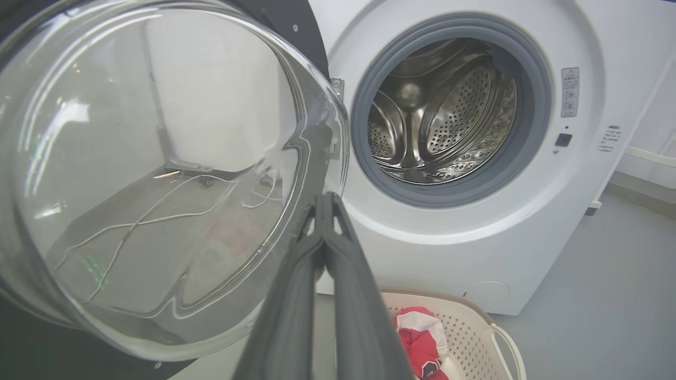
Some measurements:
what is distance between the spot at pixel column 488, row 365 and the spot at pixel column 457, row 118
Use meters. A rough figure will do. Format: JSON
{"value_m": 0.64}

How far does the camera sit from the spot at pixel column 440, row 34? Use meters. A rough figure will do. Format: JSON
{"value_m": 0.39}

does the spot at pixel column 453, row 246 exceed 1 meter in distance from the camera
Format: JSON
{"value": false}

